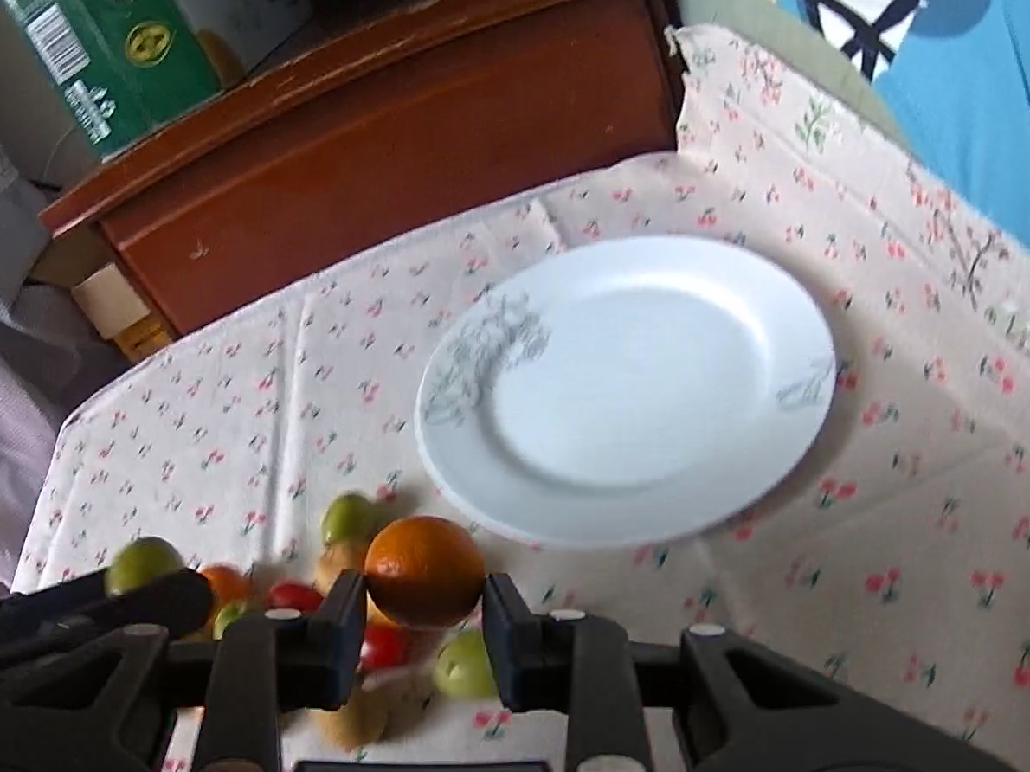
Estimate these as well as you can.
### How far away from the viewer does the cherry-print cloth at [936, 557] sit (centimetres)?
Roughly 17.5 cm from the viewpoint.

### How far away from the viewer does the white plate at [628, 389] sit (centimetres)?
Roughly 29.3 cm from the viewpoint.

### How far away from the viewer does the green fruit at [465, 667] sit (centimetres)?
Roughly 21.3 cm from the viewpoint.

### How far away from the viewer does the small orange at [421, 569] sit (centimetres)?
Roughly 13.7 cm from the viewpoint.

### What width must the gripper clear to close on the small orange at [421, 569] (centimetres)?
About 2.7 cm, judging by the image.

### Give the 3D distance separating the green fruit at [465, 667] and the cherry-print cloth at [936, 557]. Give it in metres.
About 0.180 m apart.

